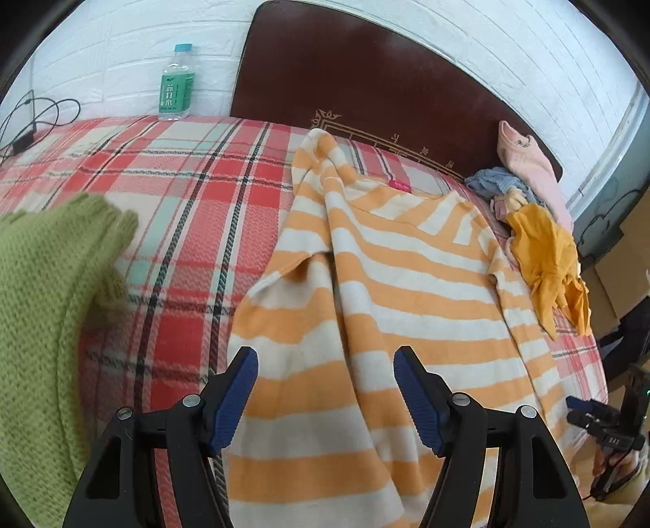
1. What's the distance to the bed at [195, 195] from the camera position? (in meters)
0.217m
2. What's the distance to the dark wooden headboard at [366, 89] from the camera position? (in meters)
0.346m
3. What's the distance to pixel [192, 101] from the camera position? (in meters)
0.331m
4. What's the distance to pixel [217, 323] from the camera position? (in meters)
0.157m
